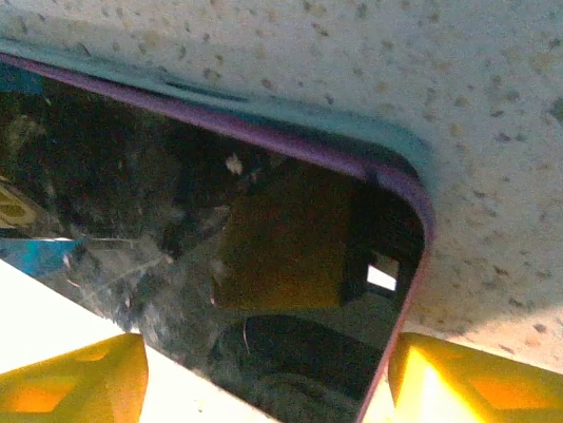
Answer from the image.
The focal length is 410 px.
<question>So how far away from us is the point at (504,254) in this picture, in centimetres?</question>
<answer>About 8.9 centimetres</answer>
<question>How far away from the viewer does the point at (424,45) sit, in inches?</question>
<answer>About 3.1 inches</answer>
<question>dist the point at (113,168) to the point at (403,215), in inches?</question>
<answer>About 2.8 inches</answer>
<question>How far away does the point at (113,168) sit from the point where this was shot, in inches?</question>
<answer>About 4.1 inches</answer>
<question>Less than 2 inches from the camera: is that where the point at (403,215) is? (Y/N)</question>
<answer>N</answer>
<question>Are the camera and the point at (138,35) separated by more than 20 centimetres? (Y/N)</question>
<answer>N</answer>
